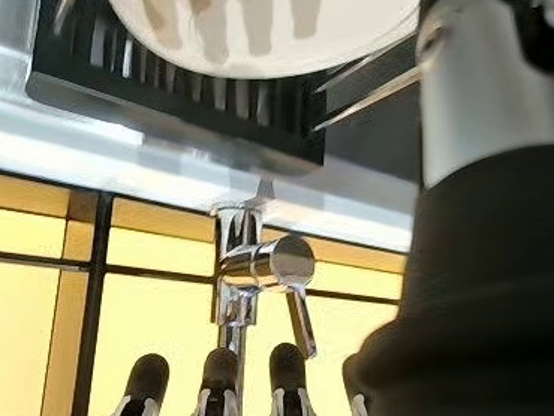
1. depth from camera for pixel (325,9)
228 millimetres
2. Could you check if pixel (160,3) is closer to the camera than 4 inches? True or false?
false
